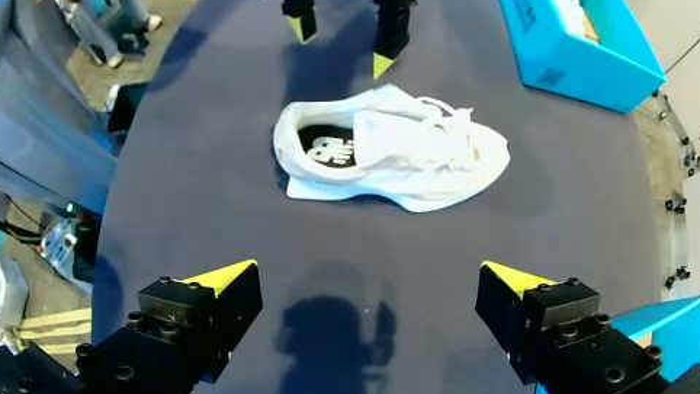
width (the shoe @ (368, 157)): 117 millimeters.
